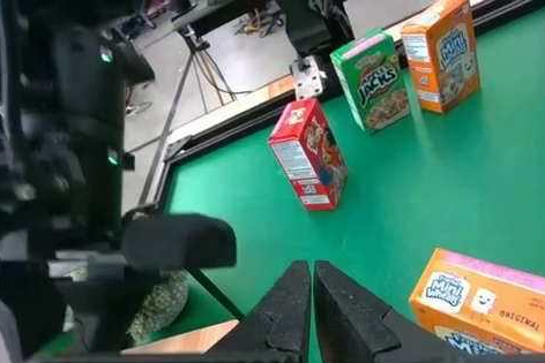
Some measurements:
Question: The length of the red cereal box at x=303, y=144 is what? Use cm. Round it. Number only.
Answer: 13

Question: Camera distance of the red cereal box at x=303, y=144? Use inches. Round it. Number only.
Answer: 16

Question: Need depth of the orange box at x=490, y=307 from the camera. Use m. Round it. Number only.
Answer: 0.20

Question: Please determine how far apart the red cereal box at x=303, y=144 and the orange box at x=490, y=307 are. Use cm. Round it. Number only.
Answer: 26

